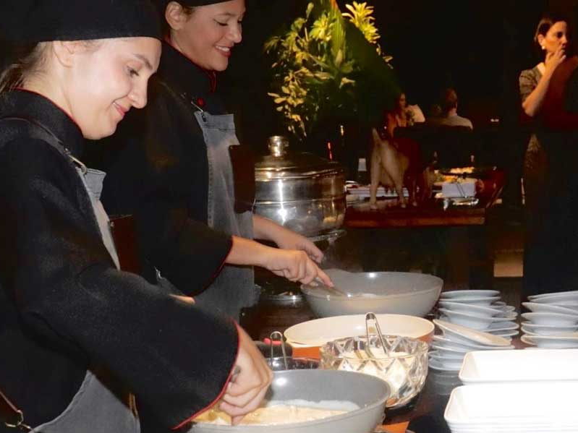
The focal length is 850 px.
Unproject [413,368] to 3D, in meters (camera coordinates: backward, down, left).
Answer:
(-1.45, 0.26, -0.21)

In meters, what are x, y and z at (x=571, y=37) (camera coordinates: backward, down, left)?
(-4.03, -0.85, -1.34)

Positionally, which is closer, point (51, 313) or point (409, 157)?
point (51, 313)

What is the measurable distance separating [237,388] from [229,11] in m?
1.41

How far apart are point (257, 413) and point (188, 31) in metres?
1.35

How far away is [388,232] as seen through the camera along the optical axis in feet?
14.8

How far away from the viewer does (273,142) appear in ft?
11.0

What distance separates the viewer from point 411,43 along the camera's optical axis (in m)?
11.7

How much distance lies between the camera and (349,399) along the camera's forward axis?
131cm

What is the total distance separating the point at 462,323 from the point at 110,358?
949mm

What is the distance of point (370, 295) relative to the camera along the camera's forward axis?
212cm

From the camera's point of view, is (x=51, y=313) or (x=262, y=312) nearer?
(x=51, y=313)

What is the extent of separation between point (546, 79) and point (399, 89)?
1.05 m

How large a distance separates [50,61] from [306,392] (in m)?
0.66

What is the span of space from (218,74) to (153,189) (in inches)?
83.9

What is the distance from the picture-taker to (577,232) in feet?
13.8

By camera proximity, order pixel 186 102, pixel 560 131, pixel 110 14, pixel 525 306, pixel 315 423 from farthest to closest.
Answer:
pixel 560 131
pixel 186 102
pixel 525 306
pixel 110 14
pixel 315 423

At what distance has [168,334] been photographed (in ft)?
3.81

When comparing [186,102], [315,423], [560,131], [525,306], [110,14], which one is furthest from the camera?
[560,131]

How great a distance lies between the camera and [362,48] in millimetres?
4922

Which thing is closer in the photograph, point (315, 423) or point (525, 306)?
point (315, 423)

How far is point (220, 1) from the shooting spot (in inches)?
90.9

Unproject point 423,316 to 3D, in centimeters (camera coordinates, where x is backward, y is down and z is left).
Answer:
(-214, 25, -34)
